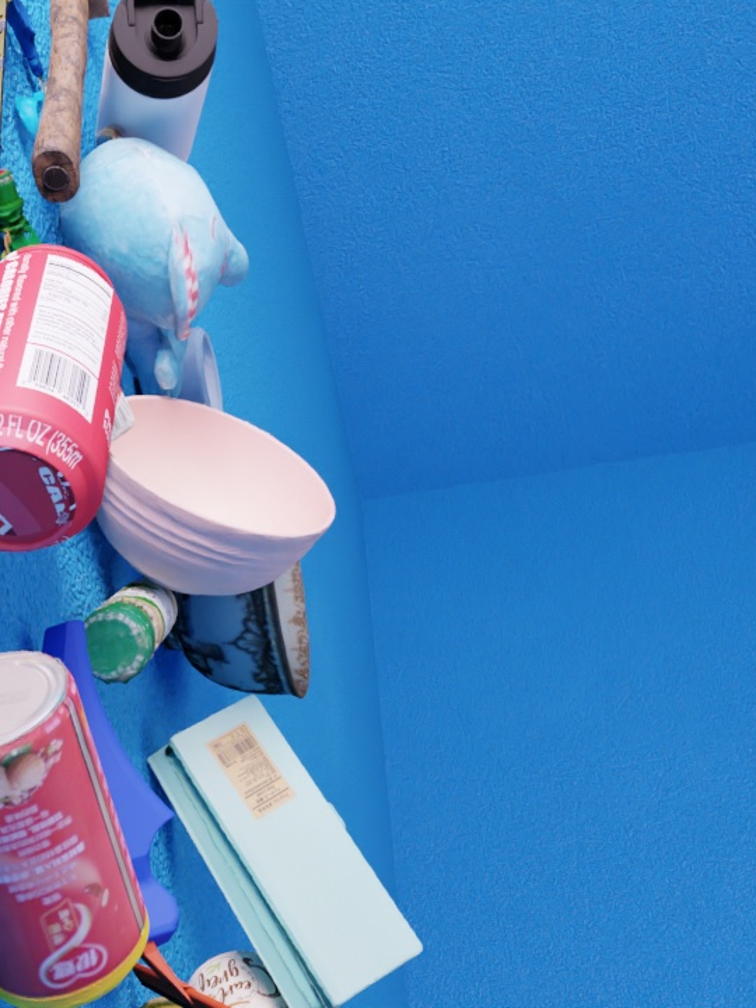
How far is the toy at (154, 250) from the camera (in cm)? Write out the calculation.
Endpoints: (94, 147), (198, 346)
Real span ≈ 14.2 cm
Span in pixels = √((198 − 94)² + (346 − 147)²) = 225 px
Focal length ≈ 1280 px
Distance = focal length × real span / span in pixels = 1280 × 14.2 / 225 = 80.8 cm
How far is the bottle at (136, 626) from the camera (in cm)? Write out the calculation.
Endpoints: (128, 584), (128, 681)
Real span ≈ 5.6 cm
Span in pixels = 681 − 584 = 97 px
Distance = focal length × real span / span in pixels = 1280 × 5.6 / 97 = 73.9 cm
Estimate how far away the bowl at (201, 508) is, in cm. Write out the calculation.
Endpoints: (96, 514), (335, 514)
Real span ≈ 14.4 cm
Span in pixels = 335 − 96 = 239 px
Distance = focal length × real span / span in pixels = 1280 × 14.4 / 239 = 77.1 cm
